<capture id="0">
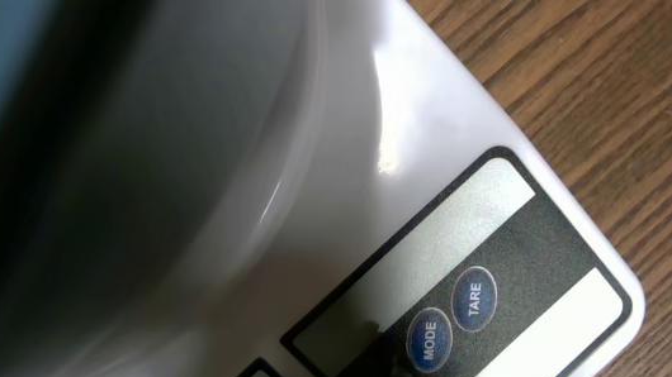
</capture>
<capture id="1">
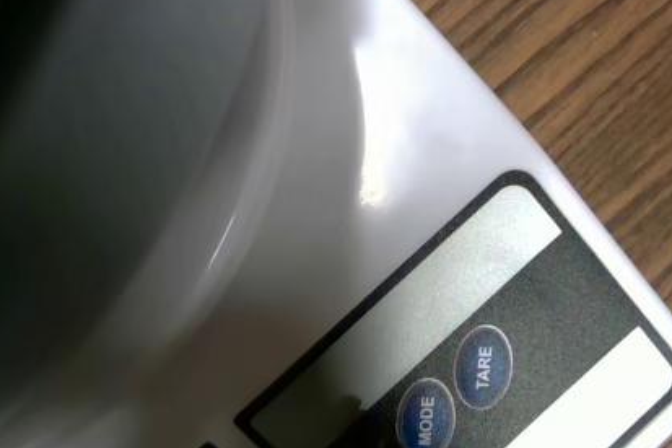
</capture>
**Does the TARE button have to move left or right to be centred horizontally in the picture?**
left

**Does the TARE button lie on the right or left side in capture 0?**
right

